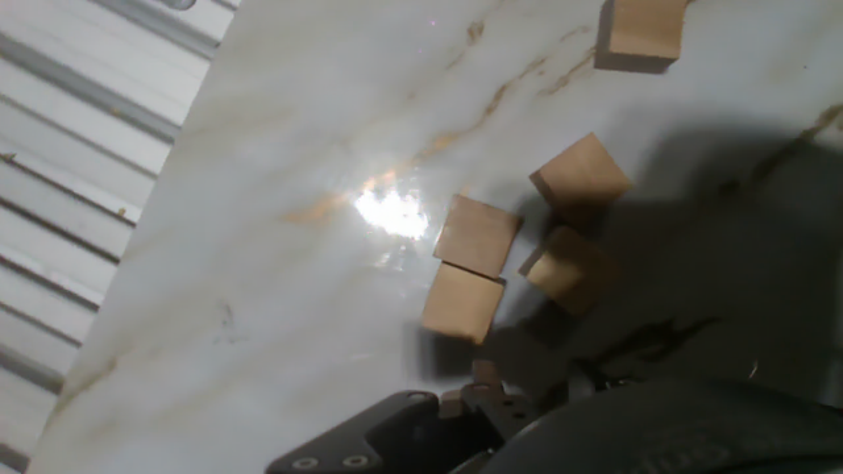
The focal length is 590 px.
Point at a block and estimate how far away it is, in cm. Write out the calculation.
Position in the image: (481, 228)
Edge pixels: (444, 225), (508, 248)
Span in pixels = sqrt((508 - 444)^2 + (248 - 225)^2) = 68 px
True span: about 3.0 cm
Depth = focal length * true span / span in pixels = 590 * 3.0 / 68 = 26.0 cm
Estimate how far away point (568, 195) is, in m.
0.26
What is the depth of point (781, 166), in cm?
28.4
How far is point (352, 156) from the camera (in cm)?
29.1
